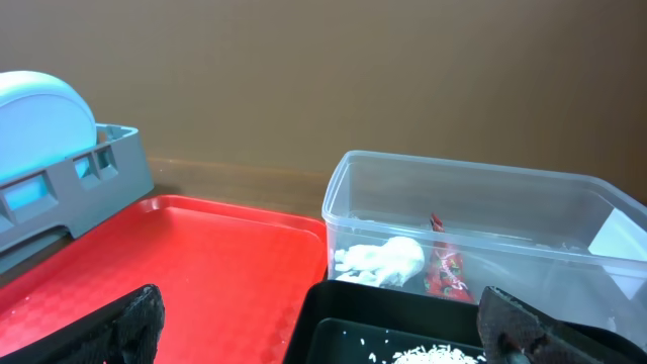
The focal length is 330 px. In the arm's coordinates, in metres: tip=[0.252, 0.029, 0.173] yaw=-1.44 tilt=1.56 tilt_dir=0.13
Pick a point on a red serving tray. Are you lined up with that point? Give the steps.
Red serving tray: pixel (233, 258)
Going straight down, the gripper lands: below the picture
Error right in the picture ≈ -0.099 m
Error up in the picture ≈ 0.246 m
Picture right, in the arm's axes = (cos(yaw), sin(yaw)) = (cos(-1.44), sin(-1.44)) = (0.130, -0.991)
Picture up, in the arm's axes = (-sin(yaw), cos(yaw)) = (0.991, 0.130)
Move = error right × picture right + error up × picture up = -0.099 × (0.130, -0.991) + 0.246 × (0.991, 0.130) = (0.231, 0.130) m
New position = tip + move = (0.252, 0.029) + (0.231, 0.130) = (0.483, 0.159) m
Length of the move = √(0.231² + 0.130²) = 0.265 m
Lined up (within 0.02 m)? 0.265 ≥ 0.02, so no
